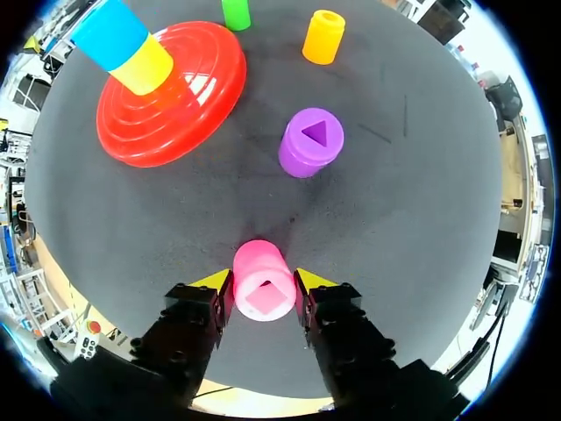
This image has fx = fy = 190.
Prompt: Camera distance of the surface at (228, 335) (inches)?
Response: Around 5.7 in.

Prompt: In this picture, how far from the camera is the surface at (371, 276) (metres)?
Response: It's roughly 0.141 m from the lens.

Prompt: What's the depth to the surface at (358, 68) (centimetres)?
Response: The camera is 13.4 cm from the surface at (358, 68).

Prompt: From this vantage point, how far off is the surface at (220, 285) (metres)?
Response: That's 0.087 m.

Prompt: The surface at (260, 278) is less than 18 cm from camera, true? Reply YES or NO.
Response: YES.

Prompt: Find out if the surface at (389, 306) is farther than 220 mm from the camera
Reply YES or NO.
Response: NO.

